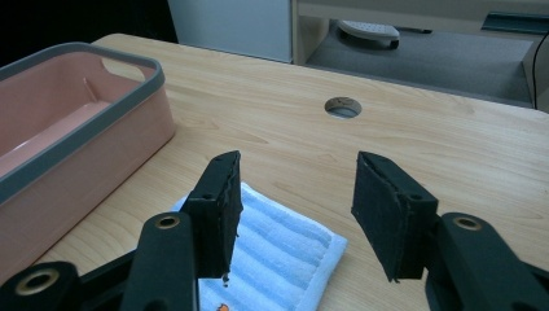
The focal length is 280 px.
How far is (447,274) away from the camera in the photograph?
0.208 ft

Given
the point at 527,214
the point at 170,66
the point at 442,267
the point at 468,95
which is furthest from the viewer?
the point at 468,95

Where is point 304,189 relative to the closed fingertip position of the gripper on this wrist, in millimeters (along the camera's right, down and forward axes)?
(23, 29, 175)

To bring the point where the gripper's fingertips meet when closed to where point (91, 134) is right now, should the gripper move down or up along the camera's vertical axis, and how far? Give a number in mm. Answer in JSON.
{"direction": "up", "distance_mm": 25}

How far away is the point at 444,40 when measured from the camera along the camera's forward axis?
173.0 centimetres

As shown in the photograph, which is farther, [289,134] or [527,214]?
[289,134]

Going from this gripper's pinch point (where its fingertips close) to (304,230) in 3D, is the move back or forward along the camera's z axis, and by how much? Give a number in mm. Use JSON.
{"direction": "forward", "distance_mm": 120}

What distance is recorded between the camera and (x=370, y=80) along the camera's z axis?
42.4 centimetres

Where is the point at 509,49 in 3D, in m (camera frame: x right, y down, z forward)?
(1.355, -0.605, 1.607)

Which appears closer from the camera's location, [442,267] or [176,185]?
[442,267]

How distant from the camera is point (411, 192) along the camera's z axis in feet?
0.238

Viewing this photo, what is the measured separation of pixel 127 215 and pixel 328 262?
7.84 inches

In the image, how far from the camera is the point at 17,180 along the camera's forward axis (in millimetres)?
208

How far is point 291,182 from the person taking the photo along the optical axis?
29.6 cm

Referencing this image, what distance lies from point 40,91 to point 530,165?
1.916ft

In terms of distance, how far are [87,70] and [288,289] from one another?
390 mm

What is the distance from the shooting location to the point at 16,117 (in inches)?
13.70

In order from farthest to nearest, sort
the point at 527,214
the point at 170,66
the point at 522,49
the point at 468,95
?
the point at 522,49 > the point at 468,95 > the point at 170,66 > the point at 527,214

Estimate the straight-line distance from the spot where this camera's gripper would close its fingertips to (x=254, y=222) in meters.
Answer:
0.145

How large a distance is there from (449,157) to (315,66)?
4.597 feet

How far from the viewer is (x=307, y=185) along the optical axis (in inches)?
11.46

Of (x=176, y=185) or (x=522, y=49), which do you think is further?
(x=522, y=49)

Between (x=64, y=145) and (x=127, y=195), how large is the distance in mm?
85

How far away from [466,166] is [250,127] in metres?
0.249

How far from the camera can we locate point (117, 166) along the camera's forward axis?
0.290 metres

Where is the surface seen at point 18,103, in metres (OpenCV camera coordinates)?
(-0.316, -0.065, 0.346)

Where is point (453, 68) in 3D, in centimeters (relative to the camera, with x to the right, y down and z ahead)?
(97.6, -47.3, 151.5)
